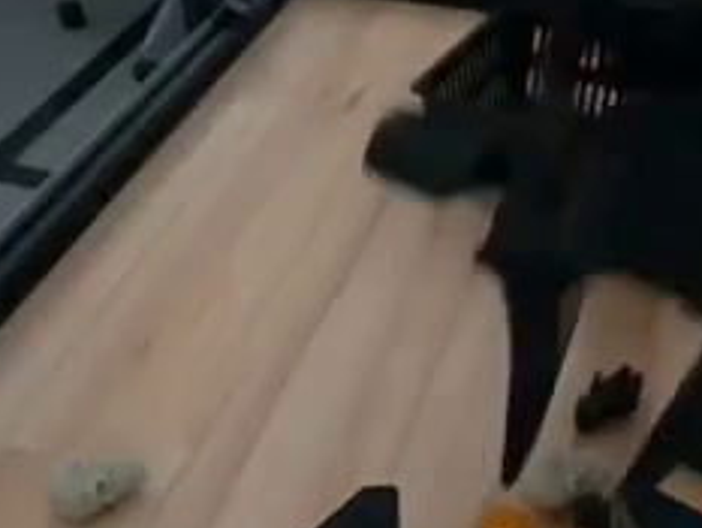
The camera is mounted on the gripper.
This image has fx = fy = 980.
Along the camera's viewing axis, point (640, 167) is 21.2cm out.
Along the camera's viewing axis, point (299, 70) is 60.6cm out.
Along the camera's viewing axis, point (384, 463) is 36.4cm out.
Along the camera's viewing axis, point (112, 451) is 37.7cm out.
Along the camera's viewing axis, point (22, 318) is 44.0cm out.
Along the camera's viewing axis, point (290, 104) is 57.7cm out.
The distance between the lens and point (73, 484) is 34.3cm.
